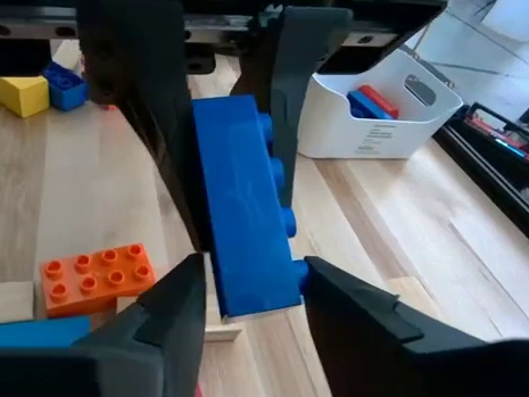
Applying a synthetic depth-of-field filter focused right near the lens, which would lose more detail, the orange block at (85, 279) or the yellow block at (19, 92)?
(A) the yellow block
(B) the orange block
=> A
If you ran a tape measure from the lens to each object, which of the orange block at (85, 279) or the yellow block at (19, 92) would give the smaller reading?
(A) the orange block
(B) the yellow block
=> A
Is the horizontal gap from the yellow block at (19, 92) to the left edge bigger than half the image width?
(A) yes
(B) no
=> B
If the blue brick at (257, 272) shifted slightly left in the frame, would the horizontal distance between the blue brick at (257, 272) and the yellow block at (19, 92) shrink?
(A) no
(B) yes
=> B
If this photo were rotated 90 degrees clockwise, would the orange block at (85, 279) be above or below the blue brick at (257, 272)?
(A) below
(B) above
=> B
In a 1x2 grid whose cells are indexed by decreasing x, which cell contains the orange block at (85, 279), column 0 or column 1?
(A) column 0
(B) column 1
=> B
